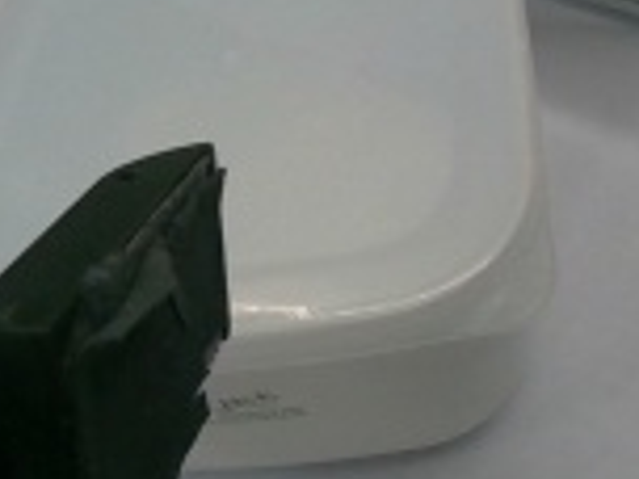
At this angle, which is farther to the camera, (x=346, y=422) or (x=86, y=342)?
(x=346, y=422)

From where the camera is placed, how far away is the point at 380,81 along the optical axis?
0.566 ft

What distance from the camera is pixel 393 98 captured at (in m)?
0.169

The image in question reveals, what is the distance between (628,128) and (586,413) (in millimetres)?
82

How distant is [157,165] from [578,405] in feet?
0.427

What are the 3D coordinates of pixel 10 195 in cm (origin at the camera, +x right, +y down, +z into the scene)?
(-5.5, -0.8, 17.6)

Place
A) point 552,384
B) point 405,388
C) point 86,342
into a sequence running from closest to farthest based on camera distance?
point 86,342 → point 405,388 → point 552,384

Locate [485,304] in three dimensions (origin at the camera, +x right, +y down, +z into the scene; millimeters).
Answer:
(27, 11, 149)

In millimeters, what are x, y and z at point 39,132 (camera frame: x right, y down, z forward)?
(-52, -21, 183)

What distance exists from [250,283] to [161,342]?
0.069m

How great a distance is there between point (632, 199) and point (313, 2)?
95mm

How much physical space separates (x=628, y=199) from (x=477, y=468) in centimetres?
7.8

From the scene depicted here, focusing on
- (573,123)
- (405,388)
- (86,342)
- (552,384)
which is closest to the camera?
(86,342)

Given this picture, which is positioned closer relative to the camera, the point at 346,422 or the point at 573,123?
the point at 346,422

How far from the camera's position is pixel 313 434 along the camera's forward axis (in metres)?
0.183

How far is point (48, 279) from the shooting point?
0.251ft

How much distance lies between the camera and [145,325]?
8.2 cm

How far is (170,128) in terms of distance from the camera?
0.178m

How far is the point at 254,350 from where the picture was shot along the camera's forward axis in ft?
0.503

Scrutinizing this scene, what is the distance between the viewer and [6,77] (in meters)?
0.192

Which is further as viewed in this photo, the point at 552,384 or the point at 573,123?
the point at 573,123

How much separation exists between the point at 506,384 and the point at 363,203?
61 mm

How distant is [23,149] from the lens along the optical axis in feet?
0.595
